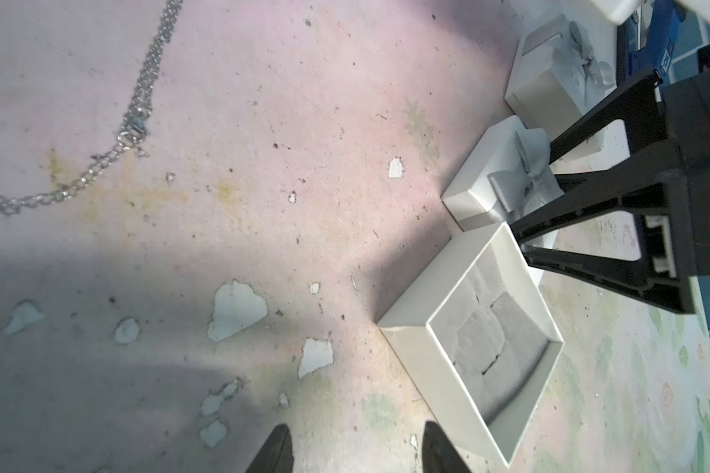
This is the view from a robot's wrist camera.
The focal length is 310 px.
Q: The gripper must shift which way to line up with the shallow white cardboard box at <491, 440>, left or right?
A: Right
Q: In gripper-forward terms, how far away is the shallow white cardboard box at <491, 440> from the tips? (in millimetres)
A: Roughly 17 mm
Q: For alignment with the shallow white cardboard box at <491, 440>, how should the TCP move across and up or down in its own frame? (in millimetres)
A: Right 54 mm, then down 32 mm
